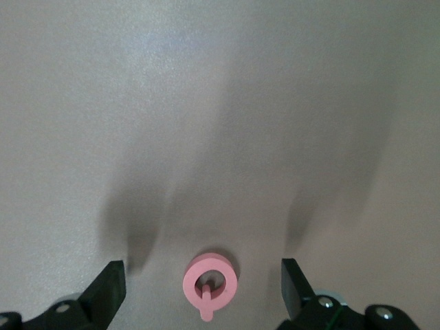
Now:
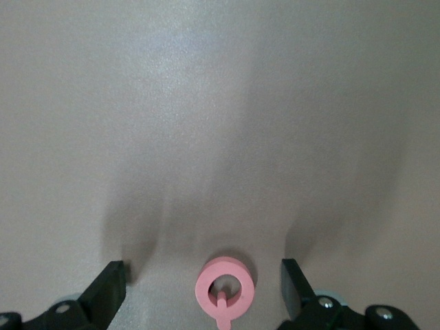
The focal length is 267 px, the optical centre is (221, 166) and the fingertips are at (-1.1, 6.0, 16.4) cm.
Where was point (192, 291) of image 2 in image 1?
[181, 284]
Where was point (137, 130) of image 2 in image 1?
[136, 125]
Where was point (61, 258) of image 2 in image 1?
[60, 257]
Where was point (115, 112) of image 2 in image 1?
[114, 107]
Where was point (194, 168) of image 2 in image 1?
[190, 161]
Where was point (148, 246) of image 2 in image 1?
[144, 244]
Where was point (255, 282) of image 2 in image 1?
[238, 276]
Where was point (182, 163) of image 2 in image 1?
[178, 157]
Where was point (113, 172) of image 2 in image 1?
[111, 167]
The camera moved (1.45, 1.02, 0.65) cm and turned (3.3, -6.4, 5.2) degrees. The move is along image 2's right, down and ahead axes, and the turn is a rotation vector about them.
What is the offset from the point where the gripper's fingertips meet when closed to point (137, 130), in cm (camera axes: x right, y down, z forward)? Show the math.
Match in image 1: (136, 125)
Lens distortion: small
Without the rotation = (136, 125) rotated by (-3.3, 6.4, -5.2) degrees = (166, 148)
Shift in x = 166 - 137 = 29 px
Pixels from centre = 166 - 221 = -55 px
Depth = (focal length × move right - pixels from centre × move ahead) / shift = (267 × 1.45 - (-55) × 0.65) / 29 = (387.15 - (-35.75)) / 29 = 422.9 / 29 = 14.6 cm
Right of the camera = (x - centre x) × depth / focal length = (137 - 221) × 14.6 / 267 = -4.6 cm
Down from the camera = (y - centre y) × depth / focal length = (130 - 166) × 14.6 / 267 = -2.0 cm
Offset = (right, down, depth) - fingertips = (-4.6, -2.0, 14.6) - (-1.1, 6.0, 16.4) = (-3.5, -8.0, -1.8) cm
Between the fingers? no
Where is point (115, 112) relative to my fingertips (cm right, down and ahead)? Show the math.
Match in image 1: (114, 107)
Lens distortion: small
Without the rotation = (114, 107) rotated by (-3.3, 6.4, -5.2) degrees = (144, 133)
Shift in x = 144 - 115 = 29 px
Pixels from centre = 144 - 221 = -77 px
Depth = (focal length × move right - pixels from centre × move ahead) / shift = (267 × 1.45 - (-77) × 0.65) / 29 = (387.15 - (-50.05)) / 29 = 437.2 / 29 = 15.1 cm
Right of the camera = (x - centre x) × depth / focal length = (115 - 221) × 15.1 / 267 = -6.0 cm
Down from the camera = (y - centre y) × depth / focal length = (112 - 166) × 15.1 / 267 = -3.1 cm
Offset = (right, down, depth) - fingertips = (-6.0, -3.1, 15.1) - (-1.1, 6.0, 16.4) = (-4.9, -9.1, -1.3) cm
Between the fingers? no
